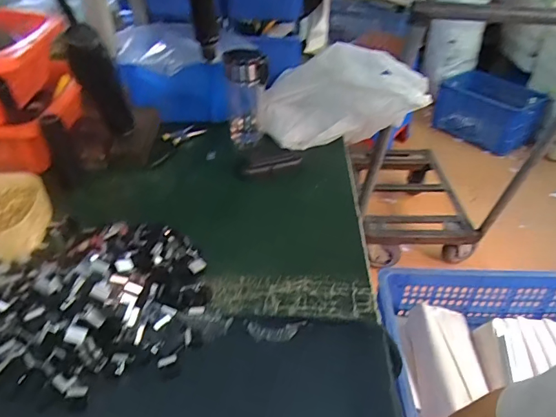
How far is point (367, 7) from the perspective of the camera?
2323 mm

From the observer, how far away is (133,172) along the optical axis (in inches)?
28.24

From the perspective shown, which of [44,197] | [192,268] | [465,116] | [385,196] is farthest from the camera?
[465,116]

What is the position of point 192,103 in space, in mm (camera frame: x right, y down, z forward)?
(-160, -196, 818)

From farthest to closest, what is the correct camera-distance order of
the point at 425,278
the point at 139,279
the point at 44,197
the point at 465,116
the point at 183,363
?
1. the point at 465,116
2. the point at 425,278
3. the point at 44,197
4. the point at 139,279
5. the point at 183,363

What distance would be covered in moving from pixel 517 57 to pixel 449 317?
2112mm

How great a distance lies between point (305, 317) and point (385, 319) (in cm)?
36.4

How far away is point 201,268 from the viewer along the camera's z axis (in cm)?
51.6

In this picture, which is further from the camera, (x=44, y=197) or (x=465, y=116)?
(x=465, y=116)

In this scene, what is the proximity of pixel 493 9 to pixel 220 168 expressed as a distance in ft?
2.062

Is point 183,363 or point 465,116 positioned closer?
point 183,363

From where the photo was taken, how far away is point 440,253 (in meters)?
1.575

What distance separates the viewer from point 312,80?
0.770 meters

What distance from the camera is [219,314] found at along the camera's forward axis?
46.8cm

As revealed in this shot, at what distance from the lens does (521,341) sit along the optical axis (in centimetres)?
72.6

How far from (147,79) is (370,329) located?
59.0 cm

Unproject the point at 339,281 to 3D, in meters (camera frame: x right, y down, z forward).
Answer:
(0.075, 0.087, 0.504)

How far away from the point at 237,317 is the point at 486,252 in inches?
68.43

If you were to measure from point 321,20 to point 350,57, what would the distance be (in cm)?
47.1

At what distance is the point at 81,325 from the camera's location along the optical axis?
0.412 meters

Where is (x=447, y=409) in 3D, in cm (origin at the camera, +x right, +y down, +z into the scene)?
(26.7, 31.7, 64.6)

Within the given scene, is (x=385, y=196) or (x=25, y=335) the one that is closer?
(x=25, y=335)

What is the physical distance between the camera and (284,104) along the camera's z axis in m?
0.802
